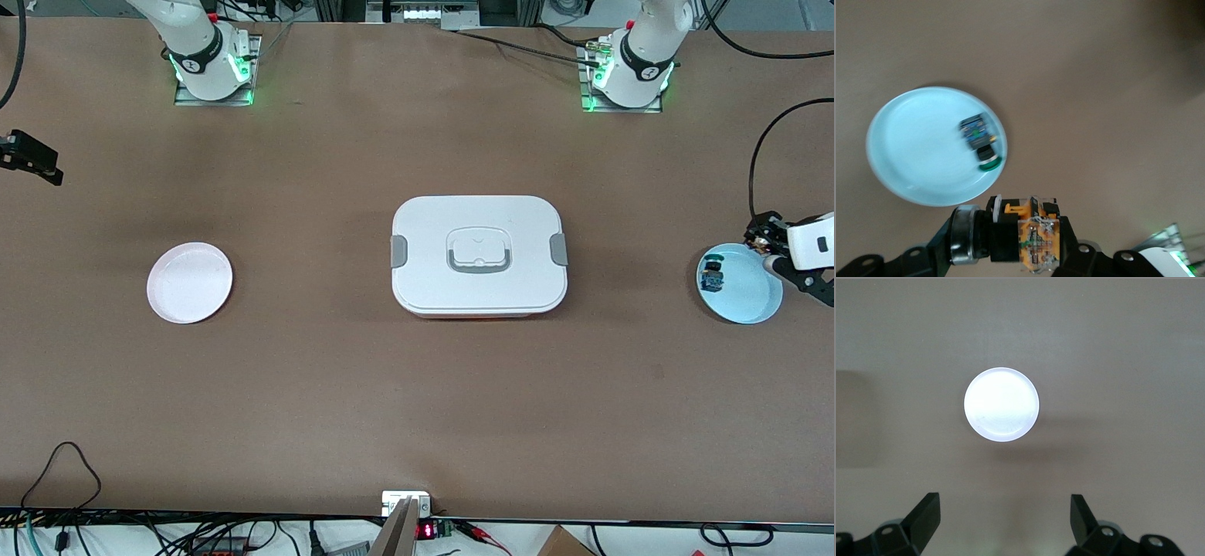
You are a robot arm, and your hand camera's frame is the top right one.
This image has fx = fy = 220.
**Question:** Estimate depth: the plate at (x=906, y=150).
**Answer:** Depth: 321 millimetres.

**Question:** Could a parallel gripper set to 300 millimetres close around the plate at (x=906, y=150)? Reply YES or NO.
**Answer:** YES

